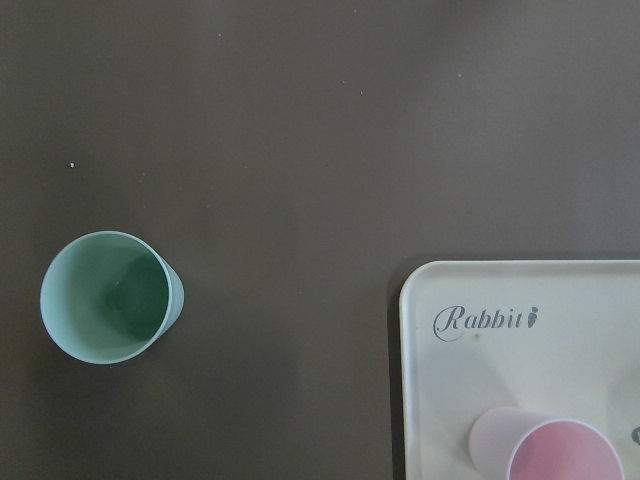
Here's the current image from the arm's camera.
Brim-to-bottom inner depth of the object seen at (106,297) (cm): 8.0 cm
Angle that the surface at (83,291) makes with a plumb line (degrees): 5 deg
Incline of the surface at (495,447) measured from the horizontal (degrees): 82 deg
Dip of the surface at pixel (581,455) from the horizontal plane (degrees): 80 deg
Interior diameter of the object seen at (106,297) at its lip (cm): 7.2 cm
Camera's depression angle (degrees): 81 deg
